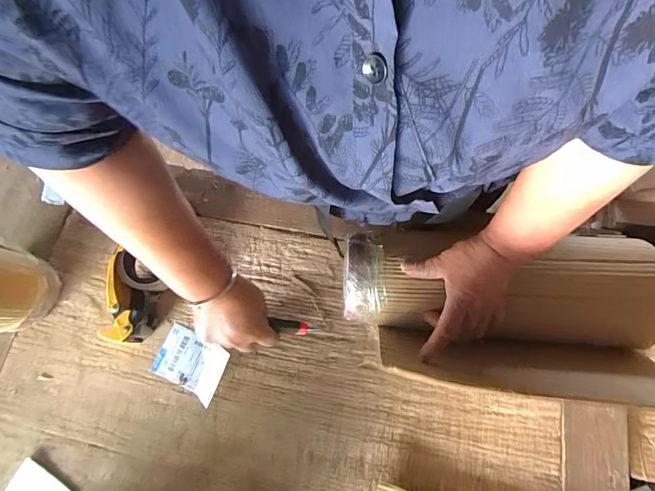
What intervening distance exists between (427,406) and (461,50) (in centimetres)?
49.1

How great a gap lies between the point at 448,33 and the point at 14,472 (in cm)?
71.3

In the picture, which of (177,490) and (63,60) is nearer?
(63,60)

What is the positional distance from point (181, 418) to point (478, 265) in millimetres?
452

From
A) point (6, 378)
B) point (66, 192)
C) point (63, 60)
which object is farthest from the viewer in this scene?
point (6, 378)

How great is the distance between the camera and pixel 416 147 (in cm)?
18.9

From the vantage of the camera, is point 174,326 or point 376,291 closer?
point 376,291

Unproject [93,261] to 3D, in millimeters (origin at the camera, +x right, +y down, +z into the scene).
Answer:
(-391, 26, 633)

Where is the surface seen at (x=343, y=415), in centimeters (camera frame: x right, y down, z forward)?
(2.3, 23.9, 52.9)

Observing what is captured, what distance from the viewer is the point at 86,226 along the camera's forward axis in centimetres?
65.5

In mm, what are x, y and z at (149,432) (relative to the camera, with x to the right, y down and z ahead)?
(-250, 264, 533)

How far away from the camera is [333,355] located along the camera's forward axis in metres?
0.557

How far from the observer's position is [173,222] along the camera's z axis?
1.235ft

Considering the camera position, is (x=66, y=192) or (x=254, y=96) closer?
(x=254, y=96)

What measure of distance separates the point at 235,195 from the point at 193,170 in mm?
87

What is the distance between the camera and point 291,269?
0.609 m

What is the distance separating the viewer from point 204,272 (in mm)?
409

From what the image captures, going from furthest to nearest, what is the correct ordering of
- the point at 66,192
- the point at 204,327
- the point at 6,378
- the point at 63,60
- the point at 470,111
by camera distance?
the point at 6,378, the point at 204,327, the point at 66,192, the point at 63,60, the point at 470,111

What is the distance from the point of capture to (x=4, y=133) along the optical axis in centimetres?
27.3

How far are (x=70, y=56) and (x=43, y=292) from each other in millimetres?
509

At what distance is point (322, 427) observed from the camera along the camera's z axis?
0.523 metres

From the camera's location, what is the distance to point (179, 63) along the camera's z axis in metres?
0.181

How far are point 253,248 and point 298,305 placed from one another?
123mm
